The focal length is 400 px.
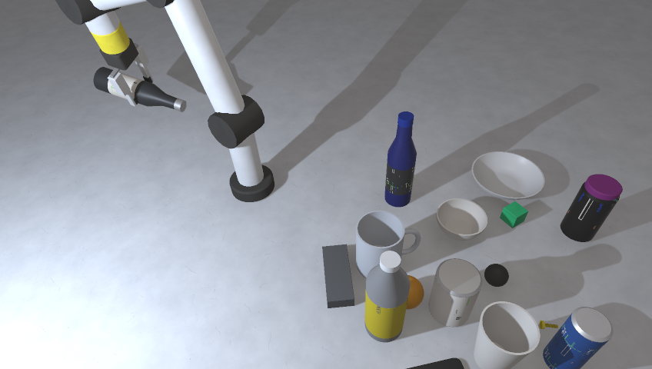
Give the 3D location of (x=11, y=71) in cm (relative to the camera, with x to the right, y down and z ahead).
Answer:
(-116.7, -41.9, 149.6)

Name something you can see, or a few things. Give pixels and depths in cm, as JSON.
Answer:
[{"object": "bowl", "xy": [507, 175], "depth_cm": 96.8}, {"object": "mug", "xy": [380, 235], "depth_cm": 82.1}, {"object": "ball", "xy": [496, 275], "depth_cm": 73.9}, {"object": "jar", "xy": [590, 207], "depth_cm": 75.8}]

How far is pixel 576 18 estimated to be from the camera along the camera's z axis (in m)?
1.56

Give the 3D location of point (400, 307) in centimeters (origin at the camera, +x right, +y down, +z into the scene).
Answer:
(11.6, 19.0, 62.4)

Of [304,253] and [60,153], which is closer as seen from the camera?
[304,253]

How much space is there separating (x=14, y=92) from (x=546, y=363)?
171.6 cm

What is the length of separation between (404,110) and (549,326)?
69.5cm

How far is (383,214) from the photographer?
0.77 meters

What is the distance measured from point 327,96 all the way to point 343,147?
10.05 inches

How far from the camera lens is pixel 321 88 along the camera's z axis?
130.1cm

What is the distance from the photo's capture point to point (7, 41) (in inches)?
66.78

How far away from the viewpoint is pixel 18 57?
1581mm

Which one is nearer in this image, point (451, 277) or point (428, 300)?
point (451, 277)

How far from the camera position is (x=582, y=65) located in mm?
1313

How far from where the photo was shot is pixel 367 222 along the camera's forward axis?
78.5cm

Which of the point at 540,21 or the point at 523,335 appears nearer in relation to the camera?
the point at 523,335

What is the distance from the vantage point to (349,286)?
75.4cm

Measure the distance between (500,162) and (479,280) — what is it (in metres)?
0.43
